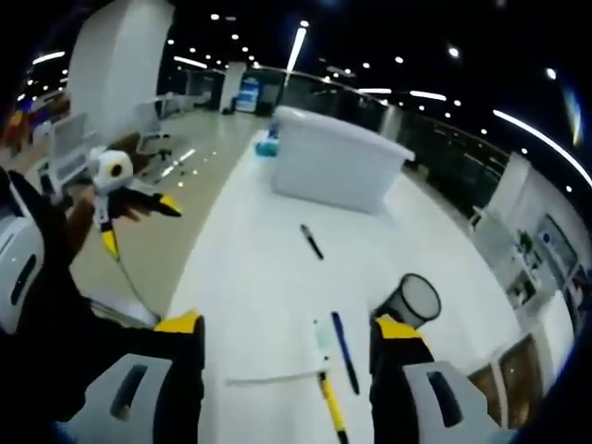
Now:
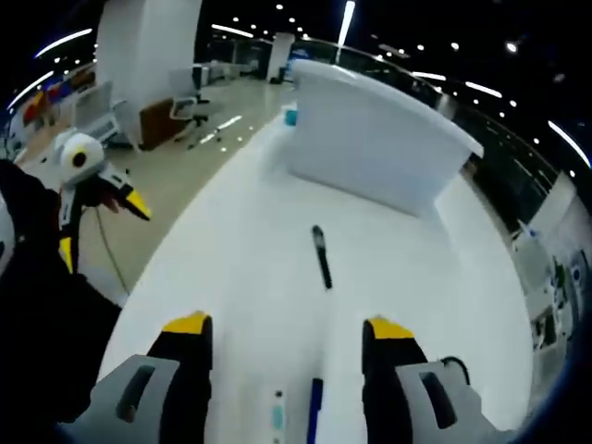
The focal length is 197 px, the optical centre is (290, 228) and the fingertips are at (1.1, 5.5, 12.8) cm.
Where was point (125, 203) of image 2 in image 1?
[158, 205]
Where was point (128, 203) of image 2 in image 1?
[161, 206]
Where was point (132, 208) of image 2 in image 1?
[165, 210]
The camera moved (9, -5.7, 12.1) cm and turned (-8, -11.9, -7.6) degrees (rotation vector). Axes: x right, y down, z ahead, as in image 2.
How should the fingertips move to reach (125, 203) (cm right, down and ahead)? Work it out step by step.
Same point in image 1: (158, 205)
Lens distortion: too large to triangulate
Estimated depth ≈ 19.4 cm
Right of the camera ≈ -22.2 cm
Down from the camera ≈ -3.5 cm
From the fingertips = (right, down, depth) - fingertips = (-22.2, -3.5, 19.4) - (1.1, 5.5, 12.8) = (-23.3, -9.0, 6.6) cm
Between the fingers? no
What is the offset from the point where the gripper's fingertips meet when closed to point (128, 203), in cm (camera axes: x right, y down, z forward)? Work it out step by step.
Same point in image 1: (161, 206)
Lens distortion: too large to triangulate
Estimated depth ≈ 19.4 cm
Right of the camera ≈ -21.6 cm
Down from the camera ≈ -3.3 cm
From the fingertips = (right, down, depth) - fingertips = (-21.6, -3.3, 19.4) - (1.1, 5.5, 12.8) = (-22.7, -8.8, 6.6) cm
Between the fingers? no
